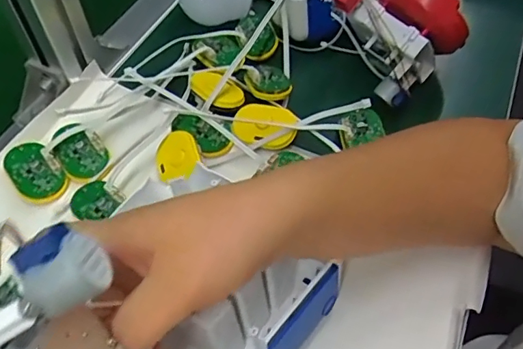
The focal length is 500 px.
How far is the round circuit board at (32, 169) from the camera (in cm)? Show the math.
Edges: (13, 147), (55, 200)
Actual size ≈ 5.1 cm
Size in the image = sqrt((55 - 13)^2 + (200 - 147)^2) = 68 px
Distance from the camera = focal length * actual size / size in the image = 500 * 5.1 / 68 = 37.5 cm
